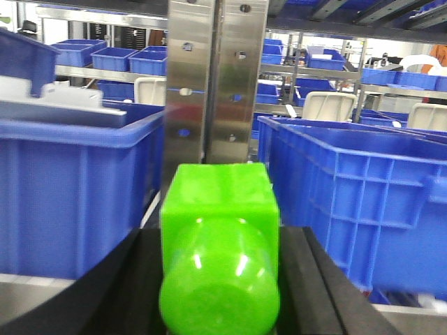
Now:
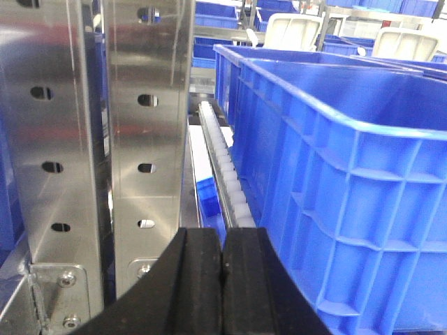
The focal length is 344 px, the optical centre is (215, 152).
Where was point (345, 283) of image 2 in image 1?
[339, 246]
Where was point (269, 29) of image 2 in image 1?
[307, 104]
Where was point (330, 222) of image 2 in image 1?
[328, 207]
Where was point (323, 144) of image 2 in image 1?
[324, 164]
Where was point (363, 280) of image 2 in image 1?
[350, 243]
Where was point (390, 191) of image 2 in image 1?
[358, 186]
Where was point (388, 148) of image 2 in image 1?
[354, 162]
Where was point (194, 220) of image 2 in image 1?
hidden
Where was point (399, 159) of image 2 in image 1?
[361, 168]
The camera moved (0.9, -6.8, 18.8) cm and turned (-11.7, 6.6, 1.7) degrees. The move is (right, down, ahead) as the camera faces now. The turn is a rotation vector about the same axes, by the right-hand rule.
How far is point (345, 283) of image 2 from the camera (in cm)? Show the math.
Same point in image 1: (339, 246)
Lens distortion: small
Corrected for the turn = (339, 246) rotated by (11.7, -6.6, -1.7) degrees = (294, 169)
Parallax in y = 169 − 283 = -114 px
Pixels from centre = 169 − 152 = 17 px
Depth = (focal length × move down − pixels from centre × move ahead) / parallax = (344 × (-6.8) − 17 × 18.8) / (-114) = (-2339.2 − 319.6) / (-114) = -2658.8 / (-114) = 23.3 cm
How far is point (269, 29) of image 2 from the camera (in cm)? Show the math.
Same point in image 1: (307, 104)
Lens distortion: small
Corrected for the turn = (307, 104) rotated by (11.7, -6.6, -1.7) degrees = (267, 29)
Parallax in x = 267 − 269 = -2 px, too small to triangulate
Estimated depth ≈ 212.9 cm
